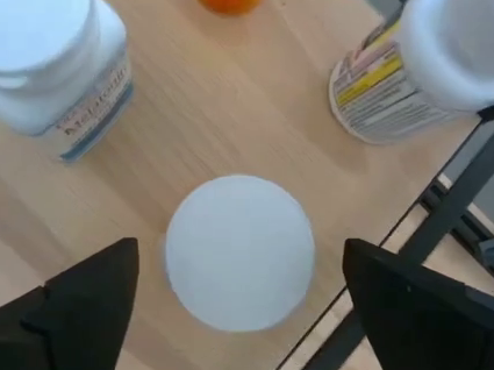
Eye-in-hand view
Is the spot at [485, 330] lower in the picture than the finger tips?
yes
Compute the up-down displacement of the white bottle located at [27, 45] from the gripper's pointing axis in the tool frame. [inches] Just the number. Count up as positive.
2.2
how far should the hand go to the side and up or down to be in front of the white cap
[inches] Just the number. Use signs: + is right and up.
-0.1, 0.3
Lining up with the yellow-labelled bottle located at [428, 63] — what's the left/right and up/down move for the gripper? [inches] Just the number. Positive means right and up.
2.5, 2.0
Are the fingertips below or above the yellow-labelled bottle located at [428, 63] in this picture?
below
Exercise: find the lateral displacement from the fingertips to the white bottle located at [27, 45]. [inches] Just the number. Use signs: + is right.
-2.1
